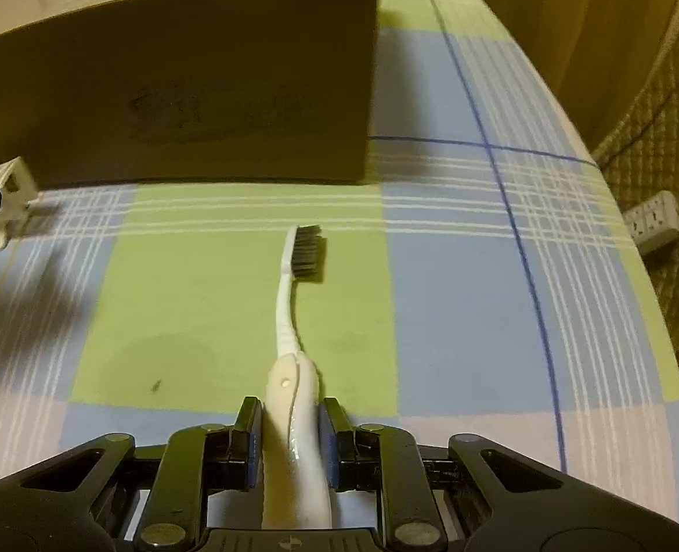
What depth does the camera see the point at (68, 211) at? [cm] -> 22.6
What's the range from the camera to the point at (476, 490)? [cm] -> 6.9
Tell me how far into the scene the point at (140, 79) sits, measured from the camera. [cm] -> 17.6
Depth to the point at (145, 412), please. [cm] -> 16.5
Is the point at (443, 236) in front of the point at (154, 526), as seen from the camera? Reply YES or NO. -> NO
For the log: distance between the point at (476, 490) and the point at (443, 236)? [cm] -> 16.7
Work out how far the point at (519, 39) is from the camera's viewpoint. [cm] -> 60.9
